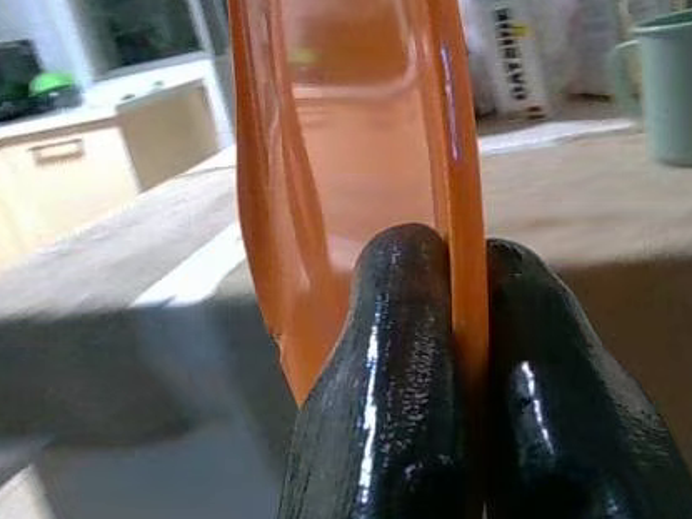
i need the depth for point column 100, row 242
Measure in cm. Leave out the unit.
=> 51.7
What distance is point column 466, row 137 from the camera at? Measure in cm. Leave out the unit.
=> 7.4
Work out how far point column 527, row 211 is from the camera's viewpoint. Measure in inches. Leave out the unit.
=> 14.3
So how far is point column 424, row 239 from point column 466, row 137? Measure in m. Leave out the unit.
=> 0.013
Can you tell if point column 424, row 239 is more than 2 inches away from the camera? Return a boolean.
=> true
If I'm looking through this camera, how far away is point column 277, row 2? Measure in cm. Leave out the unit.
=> 18.5
